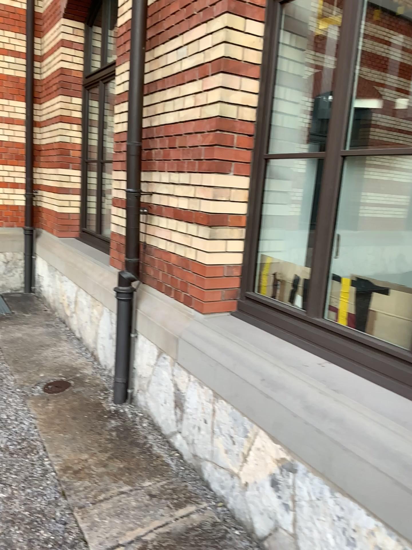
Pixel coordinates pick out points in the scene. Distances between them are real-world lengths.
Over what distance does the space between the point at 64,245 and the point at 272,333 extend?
311 centimetres

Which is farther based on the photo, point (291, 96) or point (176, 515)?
point (291, 96)

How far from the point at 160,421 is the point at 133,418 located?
0.26 meters

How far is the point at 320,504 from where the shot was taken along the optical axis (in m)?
1.68

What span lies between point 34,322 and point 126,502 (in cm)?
293

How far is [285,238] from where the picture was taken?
2846 mm

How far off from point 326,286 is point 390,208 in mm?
578

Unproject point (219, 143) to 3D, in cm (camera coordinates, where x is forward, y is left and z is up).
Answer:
(248, -7, 68)

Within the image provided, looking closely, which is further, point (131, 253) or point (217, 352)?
point (131, 253)

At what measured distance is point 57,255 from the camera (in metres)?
4.84

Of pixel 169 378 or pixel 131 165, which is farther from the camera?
pixel 131 165

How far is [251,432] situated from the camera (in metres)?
2.04

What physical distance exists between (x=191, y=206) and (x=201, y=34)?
0.94 meters

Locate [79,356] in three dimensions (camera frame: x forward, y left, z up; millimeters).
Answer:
(3906, 1078, -750)

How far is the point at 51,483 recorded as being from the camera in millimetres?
2352

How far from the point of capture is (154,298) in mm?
3014

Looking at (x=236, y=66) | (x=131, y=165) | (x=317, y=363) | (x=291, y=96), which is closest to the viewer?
(x=317, y=363)

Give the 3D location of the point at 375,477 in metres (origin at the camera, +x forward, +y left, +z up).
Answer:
(1.47, -0.55, -0.67)

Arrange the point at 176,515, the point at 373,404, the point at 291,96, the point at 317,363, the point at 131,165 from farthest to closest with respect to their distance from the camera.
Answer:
the point at 131,165, the point at 291,96, the point at 176,515, the point at 317,363, the point at 373,404

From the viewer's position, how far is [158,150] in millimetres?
2910

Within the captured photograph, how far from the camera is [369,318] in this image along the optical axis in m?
1.96

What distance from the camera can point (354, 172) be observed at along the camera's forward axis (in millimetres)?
2566

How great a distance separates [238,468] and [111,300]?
1915 mm
